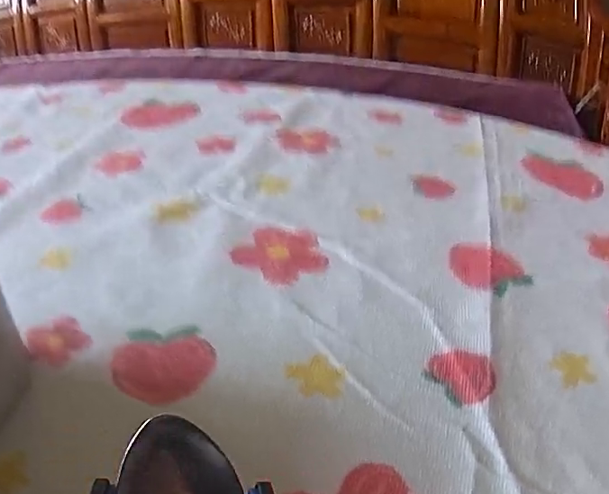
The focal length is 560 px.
**Of the spot at <213, 189> and the spot at <186, 43>, which one is farther from the camera?**
the spot at <186, 43>

**depth of the spot at <10, 218>
Report lengths in cm.**
36.5 cm

**Depth comparison between the spot at <231, 198> and the spot at <130, 130>: which is farther?**
the spot at <130, 130>

**Find the distance between the spot at <103, 392> and the camera. Report lengths in cm.**
23.1 cm

**Depth estimate for the spot at <38, 50>, please. Report lengths in cm.**
135.1 cm

